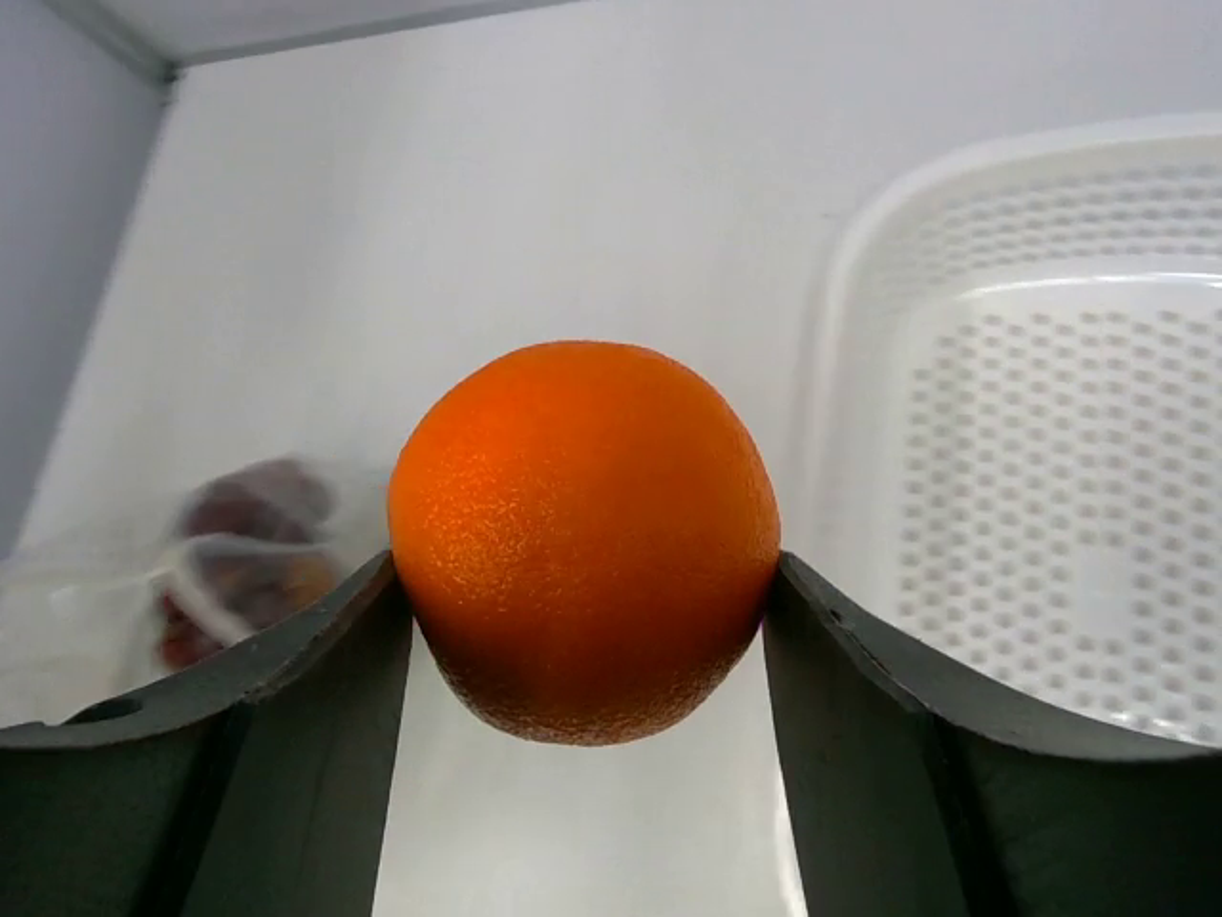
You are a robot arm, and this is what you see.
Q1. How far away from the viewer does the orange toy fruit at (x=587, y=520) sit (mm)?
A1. The orange toy fruit at (x=587, y=520) sits about 109 mm away.

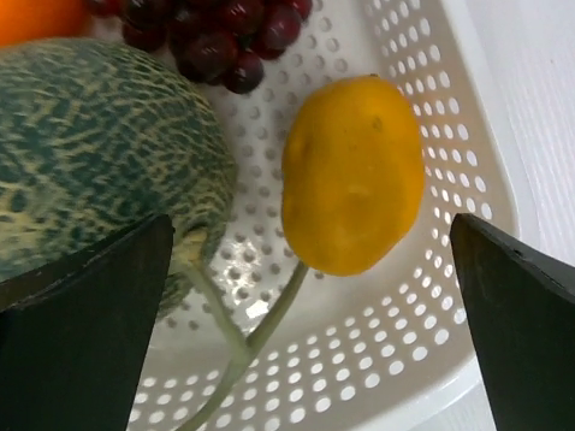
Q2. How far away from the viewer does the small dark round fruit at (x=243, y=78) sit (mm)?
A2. The small dark round fruit at (x=243, y=78) sits about 208 mm away.

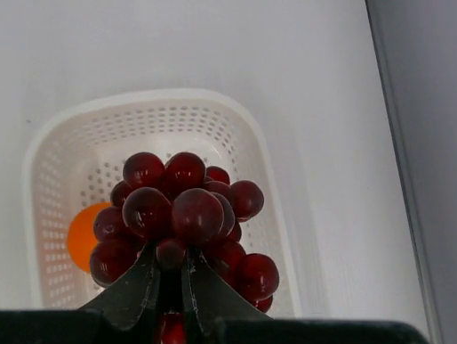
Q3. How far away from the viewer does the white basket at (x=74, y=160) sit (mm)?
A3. The white basket at (x=74, y=160) sits about 396 mm away.

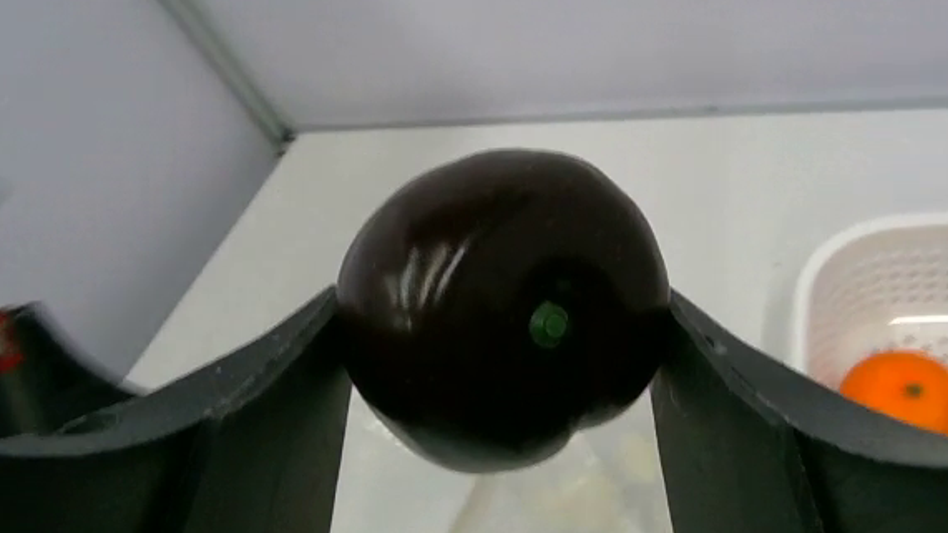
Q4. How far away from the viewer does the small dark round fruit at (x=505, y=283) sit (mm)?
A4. The small dark round fruit at (x=505, y=283) sits about 111 mm away.

